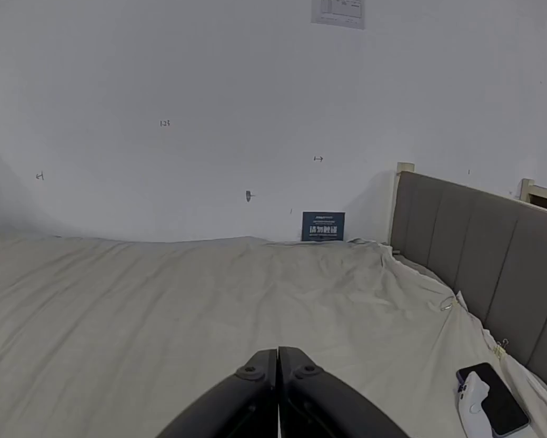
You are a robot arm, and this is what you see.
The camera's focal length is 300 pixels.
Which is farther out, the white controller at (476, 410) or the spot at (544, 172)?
The spot at (544, 172)
